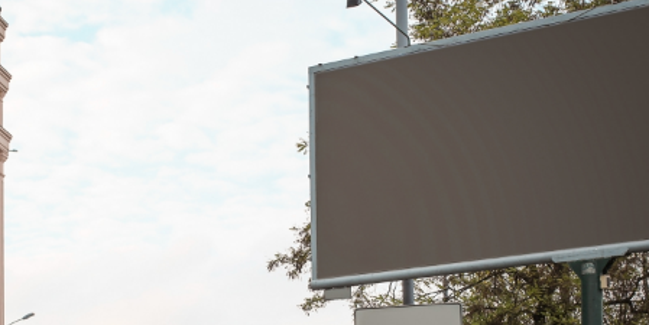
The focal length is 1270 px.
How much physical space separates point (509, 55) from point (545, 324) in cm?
1482

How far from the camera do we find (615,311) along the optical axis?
27.1 m

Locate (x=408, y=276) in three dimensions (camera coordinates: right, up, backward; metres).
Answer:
(0.83, -1.13, -12.58)

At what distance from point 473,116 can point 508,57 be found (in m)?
0.67

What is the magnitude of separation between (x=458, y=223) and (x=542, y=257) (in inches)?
36.5

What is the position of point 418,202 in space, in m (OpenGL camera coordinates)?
(0.93, -0.40, -12.67)

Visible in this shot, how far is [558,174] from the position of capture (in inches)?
473

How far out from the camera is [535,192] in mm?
12083

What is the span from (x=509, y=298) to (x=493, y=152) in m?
14.2

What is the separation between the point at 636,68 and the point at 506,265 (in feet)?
7.13

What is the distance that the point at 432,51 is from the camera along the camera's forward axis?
12992mm

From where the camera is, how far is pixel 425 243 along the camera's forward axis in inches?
494

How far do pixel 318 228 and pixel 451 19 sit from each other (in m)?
14.9

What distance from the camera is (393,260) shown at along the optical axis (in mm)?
12717

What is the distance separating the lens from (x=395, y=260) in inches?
500

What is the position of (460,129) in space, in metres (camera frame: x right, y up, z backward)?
(1.34, 0.33, -12.63)

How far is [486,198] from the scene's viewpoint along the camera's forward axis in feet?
40.4

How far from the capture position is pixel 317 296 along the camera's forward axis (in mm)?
28103
